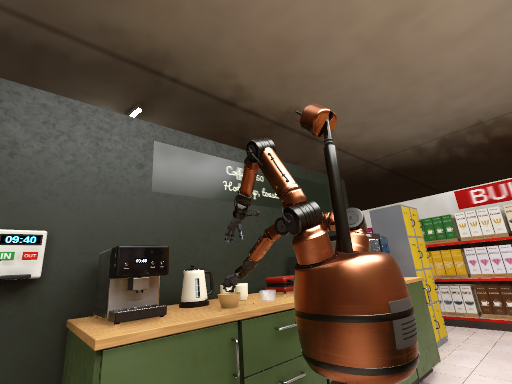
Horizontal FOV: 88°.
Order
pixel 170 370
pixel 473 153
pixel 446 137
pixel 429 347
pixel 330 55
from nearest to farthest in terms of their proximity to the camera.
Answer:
pixel 170 370 → pixel 429 347 → pixel 330 55 → pixel 446 137 → pixel 473 153

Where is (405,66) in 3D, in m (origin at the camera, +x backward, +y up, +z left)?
(-3.124, 1.483, -1.766)

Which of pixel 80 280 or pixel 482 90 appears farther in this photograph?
pixel 482 90

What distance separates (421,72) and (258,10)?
2.211 metres

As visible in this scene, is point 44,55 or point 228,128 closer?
point 44,55

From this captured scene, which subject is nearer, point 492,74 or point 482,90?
point 492,74

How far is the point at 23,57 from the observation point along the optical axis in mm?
2639

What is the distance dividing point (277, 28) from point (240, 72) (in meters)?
0.674

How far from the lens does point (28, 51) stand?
8.449 feet

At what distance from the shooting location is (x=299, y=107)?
12.407ft

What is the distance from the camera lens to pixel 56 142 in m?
1.583

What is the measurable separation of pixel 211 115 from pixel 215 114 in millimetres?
64

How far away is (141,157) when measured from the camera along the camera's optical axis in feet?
6.227

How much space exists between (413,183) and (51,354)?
29.081ft

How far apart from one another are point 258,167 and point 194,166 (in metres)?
1.160

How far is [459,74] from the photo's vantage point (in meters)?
3.326

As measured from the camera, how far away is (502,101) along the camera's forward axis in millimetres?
3984

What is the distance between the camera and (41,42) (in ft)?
8.167

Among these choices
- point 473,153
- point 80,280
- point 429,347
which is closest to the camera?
point 80,280

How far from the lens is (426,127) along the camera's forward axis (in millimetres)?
4615

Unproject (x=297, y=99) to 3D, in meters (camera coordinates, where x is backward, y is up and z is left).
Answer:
(-3.598, 1.259, -0.565)

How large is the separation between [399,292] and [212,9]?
2.533m

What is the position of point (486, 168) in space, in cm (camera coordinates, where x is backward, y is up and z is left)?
(-704.6, 62.6, -614.2)
